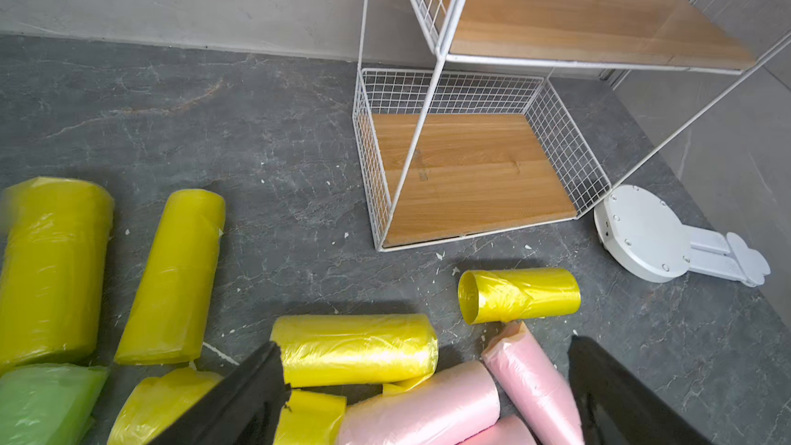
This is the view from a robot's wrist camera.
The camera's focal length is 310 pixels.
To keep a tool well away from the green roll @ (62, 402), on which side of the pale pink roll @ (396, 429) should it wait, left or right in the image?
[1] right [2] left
[1] right
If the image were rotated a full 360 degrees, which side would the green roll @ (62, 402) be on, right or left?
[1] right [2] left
[2] left
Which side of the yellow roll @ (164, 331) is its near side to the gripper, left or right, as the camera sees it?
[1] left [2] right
[2] right
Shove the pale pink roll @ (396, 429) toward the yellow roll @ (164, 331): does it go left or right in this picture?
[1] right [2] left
[2] left
